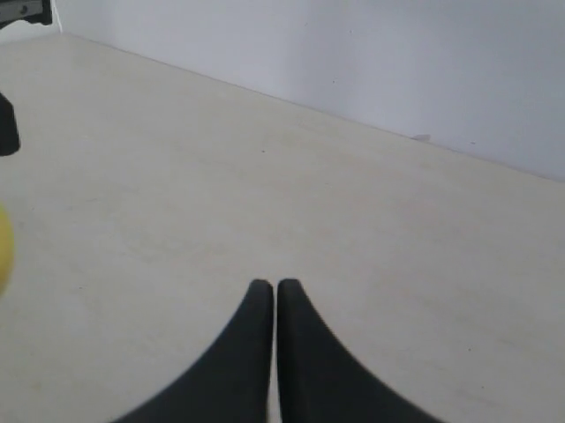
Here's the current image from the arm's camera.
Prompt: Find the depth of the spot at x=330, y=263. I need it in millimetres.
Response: 362 mm

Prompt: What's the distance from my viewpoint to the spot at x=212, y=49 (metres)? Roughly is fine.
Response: 0.71 m

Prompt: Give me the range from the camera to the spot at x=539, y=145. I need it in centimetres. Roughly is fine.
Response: 47 cm

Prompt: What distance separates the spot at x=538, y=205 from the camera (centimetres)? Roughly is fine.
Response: 43 cm

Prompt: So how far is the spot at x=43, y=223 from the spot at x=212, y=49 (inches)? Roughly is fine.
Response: 16 in

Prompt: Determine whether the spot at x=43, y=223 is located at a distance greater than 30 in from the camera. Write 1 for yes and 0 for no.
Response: 0

